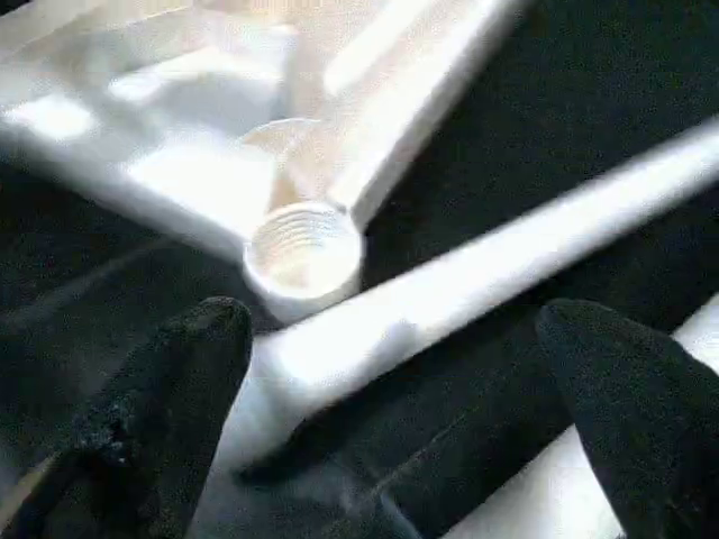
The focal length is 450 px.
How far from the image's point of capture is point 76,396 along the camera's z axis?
203 mm

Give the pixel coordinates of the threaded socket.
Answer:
(302, 252)

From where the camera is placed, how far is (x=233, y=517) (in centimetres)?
17.5

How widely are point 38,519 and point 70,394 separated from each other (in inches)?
7.22

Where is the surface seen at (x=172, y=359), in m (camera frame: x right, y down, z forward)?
(-0.029, 0.014, 0.070)

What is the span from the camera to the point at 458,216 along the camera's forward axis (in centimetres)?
26.3

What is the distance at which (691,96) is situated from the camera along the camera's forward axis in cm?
32.1

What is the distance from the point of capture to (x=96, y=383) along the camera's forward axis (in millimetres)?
206

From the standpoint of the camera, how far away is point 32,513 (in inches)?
2.00

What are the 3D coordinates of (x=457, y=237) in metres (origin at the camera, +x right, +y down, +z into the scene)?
(0.057, -0.019, 0.254)

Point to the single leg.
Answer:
(451, 291)

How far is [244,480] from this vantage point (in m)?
0.18

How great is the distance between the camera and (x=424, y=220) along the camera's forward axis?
0.26m
